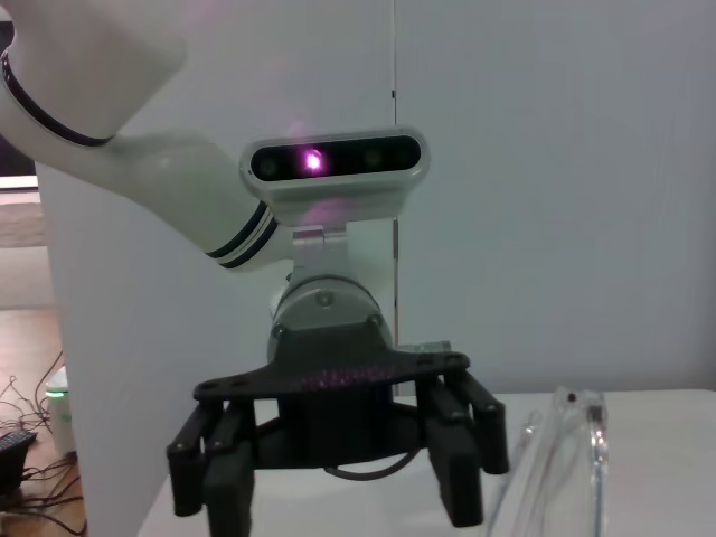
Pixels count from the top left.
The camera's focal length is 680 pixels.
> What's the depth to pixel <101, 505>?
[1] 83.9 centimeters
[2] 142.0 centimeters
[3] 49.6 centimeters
[1] 83.9 centimeters
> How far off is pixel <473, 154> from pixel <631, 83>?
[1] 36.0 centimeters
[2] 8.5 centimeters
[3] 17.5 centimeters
[3] 17.5 centimeters
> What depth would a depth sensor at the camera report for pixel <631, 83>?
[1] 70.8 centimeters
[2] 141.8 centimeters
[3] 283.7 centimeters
[1] 70.8 centimeters
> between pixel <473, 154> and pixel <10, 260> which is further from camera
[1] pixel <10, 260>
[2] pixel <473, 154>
[1] pixel <10, 260>
